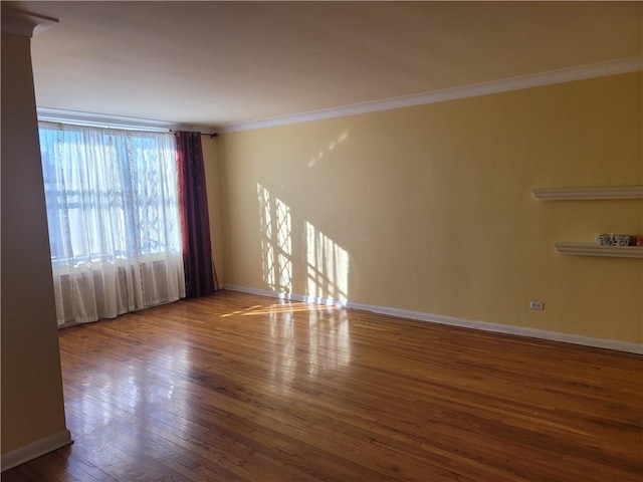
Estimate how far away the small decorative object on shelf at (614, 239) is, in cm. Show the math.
Edges: (596, 239), (636, 240)
True size ≈ 33.7 cm
Size in the image = √((636 - 596)² + (240 - 239)²) = 40 px
Focal length ≈ 450 px
Depth = focal length · true size / size in the image = 450 · 33.7 / 40 = 379.1 cm
